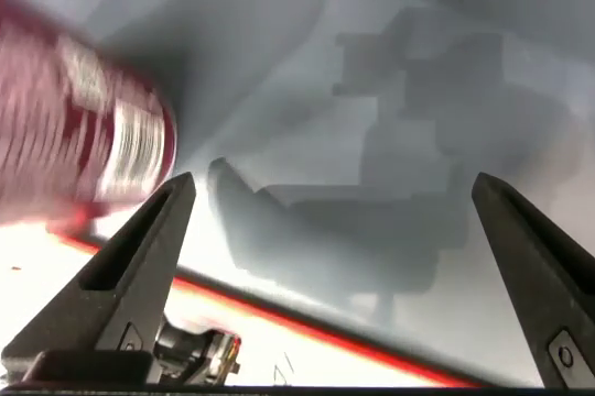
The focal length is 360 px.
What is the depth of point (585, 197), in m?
0.154
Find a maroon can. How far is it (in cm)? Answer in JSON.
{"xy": [51, 121], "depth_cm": 8.7}
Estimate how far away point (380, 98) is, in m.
0.152
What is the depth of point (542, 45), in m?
0.154
